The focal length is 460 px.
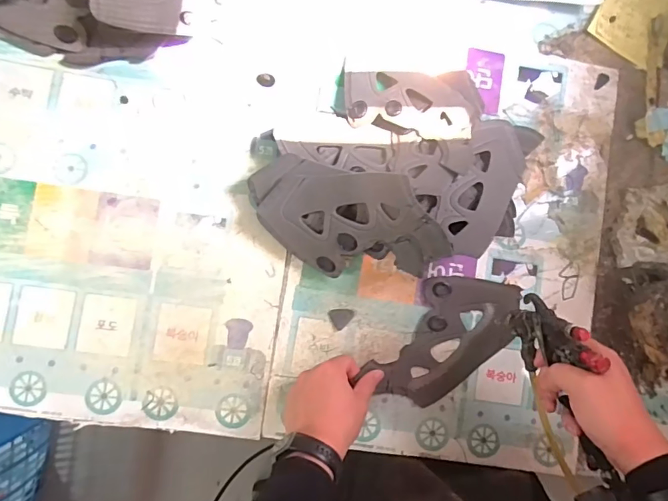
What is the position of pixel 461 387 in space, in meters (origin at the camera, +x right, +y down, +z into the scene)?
(0.159, 0.170, 0.558)

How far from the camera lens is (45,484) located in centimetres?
129.7

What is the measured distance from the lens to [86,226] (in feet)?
1.90

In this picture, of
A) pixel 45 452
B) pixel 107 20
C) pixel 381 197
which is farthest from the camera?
pixel 45 452

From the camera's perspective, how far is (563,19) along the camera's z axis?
1.996ft

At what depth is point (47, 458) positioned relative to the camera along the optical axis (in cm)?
129.6

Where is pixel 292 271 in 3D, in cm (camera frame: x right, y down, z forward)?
(-5.0, 2.6, 57.2)

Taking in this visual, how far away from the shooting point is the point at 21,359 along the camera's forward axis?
0.57 m

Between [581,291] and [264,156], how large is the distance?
44.0 cm

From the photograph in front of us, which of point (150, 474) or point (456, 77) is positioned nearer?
point (456, 77)

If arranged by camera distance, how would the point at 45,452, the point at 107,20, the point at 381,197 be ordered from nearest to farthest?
the point at 381,197 → the point at 107,20 → the point at 45,452

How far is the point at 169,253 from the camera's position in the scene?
57.5cm

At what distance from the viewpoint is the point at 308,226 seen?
0.54 metres

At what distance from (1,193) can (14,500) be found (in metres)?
0.96

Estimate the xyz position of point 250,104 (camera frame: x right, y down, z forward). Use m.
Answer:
(-0.104, -0.186, 0.593)

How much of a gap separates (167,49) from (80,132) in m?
0.15

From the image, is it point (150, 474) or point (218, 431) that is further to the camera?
point (150, 474)

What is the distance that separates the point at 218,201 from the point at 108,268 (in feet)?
0.50

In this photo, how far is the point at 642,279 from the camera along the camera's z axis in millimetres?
551

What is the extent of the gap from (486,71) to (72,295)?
588mm

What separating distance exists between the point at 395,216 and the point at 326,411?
0.21 meters

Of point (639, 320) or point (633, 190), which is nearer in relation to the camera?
point (639, 320)

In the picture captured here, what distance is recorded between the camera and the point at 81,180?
0.59 meters
